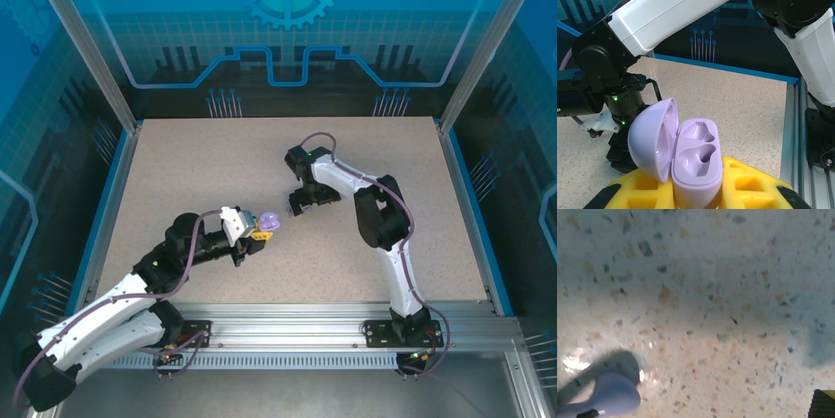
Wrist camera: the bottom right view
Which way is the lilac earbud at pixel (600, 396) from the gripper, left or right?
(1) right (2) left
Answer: (2)
